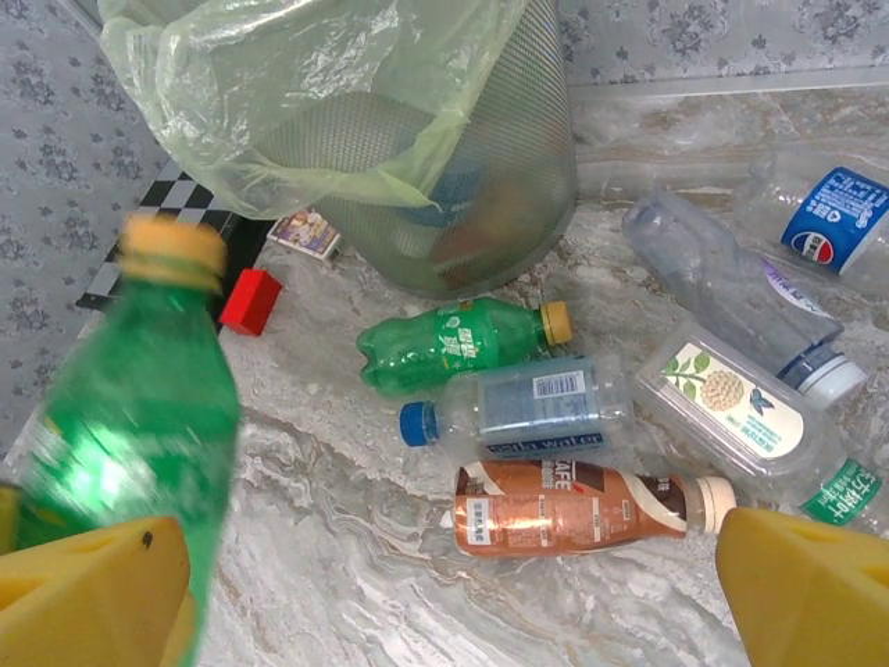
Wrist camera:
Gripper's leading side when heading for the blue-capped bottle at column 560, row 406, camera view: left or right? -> right
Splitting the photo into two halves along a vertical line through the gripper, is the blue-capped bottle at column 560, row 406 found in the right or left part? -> right
